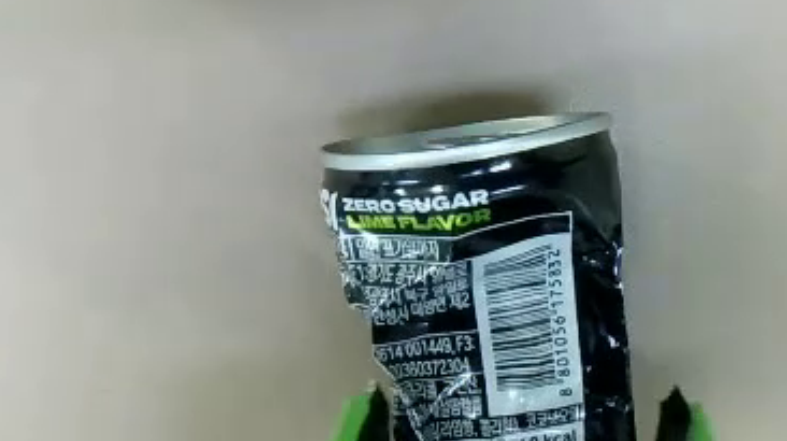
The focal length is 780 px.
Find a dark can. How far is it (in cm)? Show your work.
Pixel: (495, 414)
Endpoints: (393, 428), (630, 395)
Size in pixels = √((630 − 393)² + (428 − 395)²) = 239 px
Real size ≈ 4.2 cm
Distance from the camera = focal length × real size / size in pixels = 780 × 4.2 / 239 = 13.7 cm
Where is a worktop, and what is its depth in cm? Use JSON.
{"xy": [35, 265], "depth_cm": 15.9}
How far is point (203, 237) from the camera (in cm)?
16.1
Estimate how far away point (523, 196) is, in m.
0.119
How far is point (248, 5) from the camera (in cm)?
15.2
